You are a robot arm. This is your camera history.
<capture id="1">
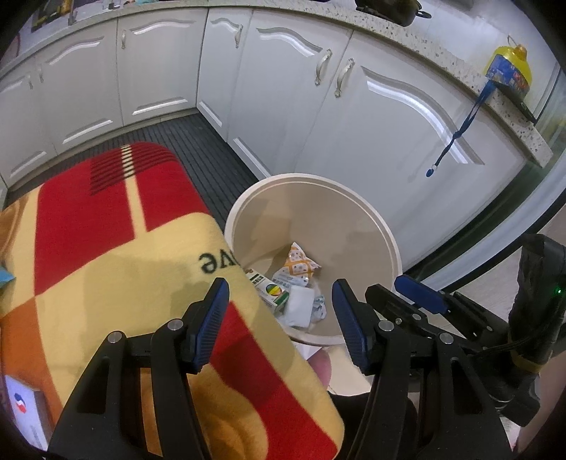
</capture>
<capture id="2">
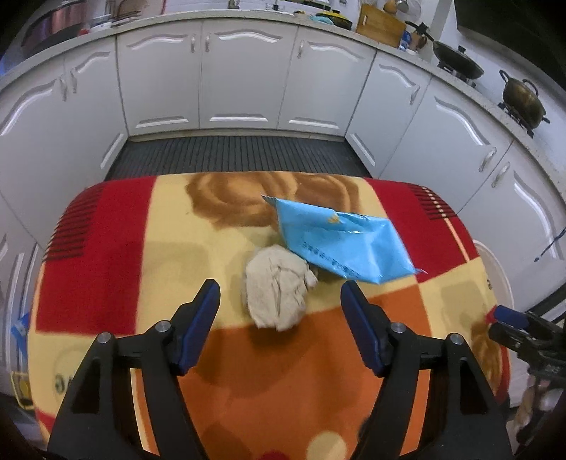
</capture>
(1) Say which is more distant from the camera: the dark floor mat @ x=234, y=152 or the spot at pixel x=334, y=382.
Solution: dark floor mat @ x=234, y=152
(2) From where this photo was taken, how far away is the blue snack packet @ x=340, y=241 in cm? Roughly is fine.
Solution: 14
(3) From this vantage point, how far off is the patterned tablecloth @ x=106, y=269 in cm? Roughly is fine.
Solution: 14
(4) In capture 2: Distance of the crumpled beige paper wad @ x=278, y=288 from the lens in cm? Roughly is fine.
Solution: 12
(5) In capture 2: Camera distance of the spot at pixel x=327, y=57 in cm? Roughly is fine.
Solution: 86
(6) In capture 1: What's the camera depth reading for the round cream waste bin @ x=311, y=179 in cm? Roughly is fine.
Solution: 36
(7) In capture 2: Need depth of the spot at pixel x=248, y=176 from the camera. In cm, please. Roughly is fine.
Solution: 24
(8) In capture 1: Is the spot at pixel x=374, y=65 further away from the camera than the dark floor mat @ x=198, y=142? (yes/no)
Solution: no
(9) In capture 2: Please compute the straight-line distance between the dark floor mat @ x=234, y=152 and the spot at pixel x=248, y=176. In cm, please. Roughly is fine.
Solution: 96
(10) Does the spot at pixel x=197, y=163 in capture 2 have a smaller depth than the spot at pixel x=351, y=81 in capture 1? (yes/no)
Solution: no
